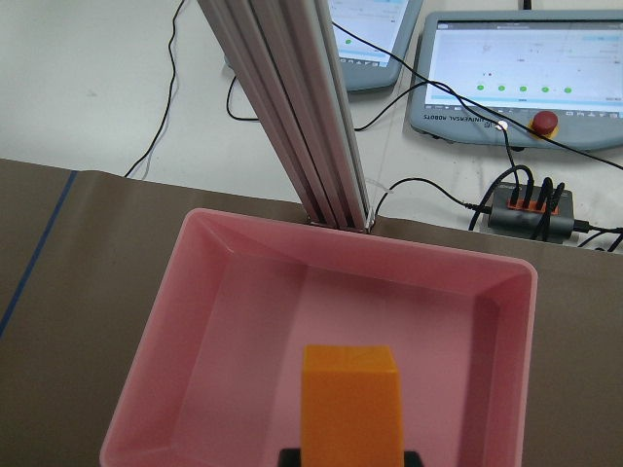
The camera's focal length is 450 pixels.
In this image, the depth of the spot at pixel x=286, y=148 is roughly 36.3 cm.
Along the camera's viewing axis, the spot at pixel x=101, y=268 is 56.4 cm out.
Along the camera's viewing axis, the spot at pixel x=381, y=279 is 48.4 cm out.
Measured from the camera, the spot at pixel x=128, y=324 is 52.8 cm away.
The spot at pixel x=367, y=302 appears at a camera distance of 47.9 cm.
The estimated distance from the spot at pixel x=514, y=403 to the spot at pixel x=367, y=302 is 17.6 cm.
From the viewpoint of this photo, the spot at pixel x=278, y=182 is 68.7 cm away.
